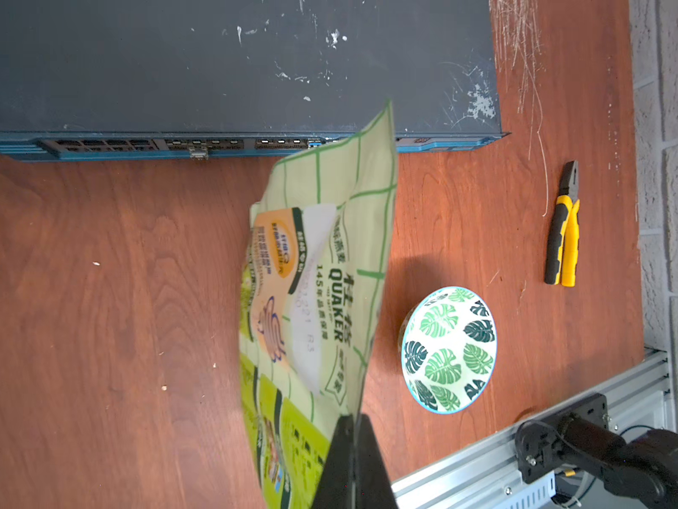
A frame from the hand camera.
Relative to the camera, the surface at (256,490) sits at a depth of 27.9 cm.
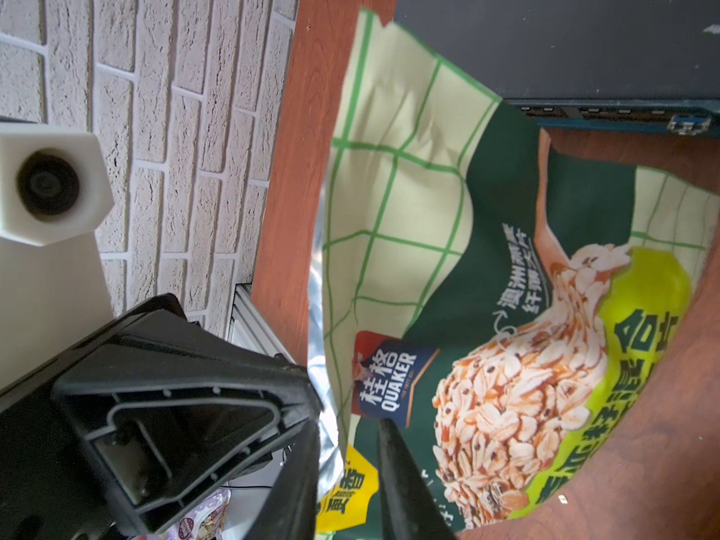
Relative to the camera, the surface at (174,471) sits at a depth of 11.3 cm.
